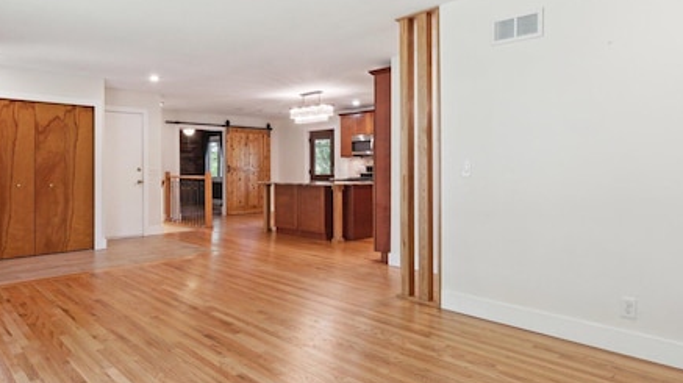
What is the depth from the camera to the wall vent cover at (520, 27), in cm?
342.4
